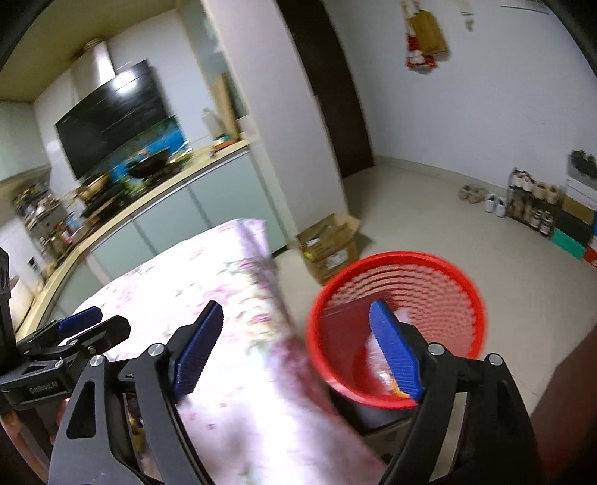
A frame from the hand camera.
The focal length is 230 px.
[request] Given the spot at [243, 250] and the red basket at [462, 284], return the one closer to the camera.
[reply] The red basket at [462, 284].
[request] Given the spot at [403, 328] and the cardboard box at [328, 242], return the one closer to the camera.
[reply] The spot at [403, 328].
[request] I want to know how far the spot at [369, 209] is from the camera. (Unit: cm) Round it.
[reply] Approximately 164 centimetres.
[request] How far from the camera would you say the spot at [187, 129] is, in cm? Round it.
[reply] Approximately 140 centimetres.
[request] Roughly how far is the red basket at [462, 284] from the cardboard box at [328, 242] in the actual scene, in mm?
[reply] Approximately 893 millimetres.
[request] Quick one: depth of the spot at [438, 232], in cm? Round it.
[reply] Approximately 119 centimetres.
